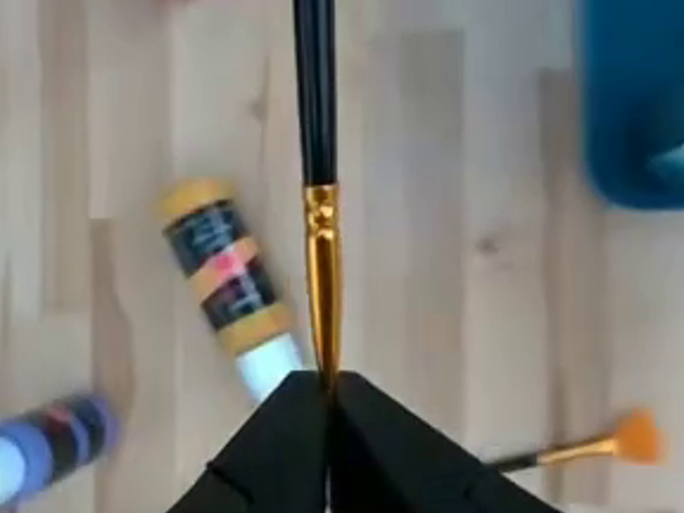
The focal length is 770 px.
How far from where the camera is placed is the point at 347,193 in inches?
13.71

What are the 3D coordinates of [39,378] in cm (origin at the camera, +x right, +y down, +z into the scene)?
(-15.2, 6.1, 37.3)

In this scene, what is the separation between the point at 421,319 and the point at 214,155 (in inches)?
4.74

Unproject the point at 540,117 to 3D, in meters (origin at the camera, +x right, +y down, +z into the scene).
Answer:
(0.082, -0.058, 0.335)

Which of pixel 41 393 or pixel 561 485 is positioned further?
pixel 41 393

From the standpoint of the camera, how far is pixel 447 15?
34.1 cm

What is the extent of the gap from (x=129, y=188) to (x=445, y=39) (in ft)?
0.524

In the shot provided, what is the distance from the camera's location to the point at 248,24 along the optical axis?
0.355 m

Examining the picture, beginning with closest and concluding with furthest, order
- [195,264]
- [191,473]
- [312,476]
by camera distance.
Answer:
[312,476] → [195,264] → [191,473]

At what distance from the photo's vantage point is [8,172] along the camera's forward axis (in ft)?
1.230

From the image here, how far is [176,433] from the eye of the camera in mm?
362

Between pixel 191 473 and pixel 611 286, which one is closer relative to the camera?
pixel 611 286

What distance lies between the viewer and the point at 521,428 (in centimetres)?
33.8

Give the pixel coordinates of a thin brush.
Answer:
(312,48)

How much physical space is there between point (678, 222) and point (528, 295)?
0.065 metres

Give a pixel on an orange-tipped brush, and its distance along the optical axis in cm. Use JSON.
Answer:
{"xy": [585, 440], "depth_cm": 33.3}

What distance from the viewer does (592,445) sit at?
33.1cm

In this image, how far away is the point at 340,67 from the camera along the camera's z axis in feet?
1.144

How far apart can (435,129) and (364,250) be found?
61 mm
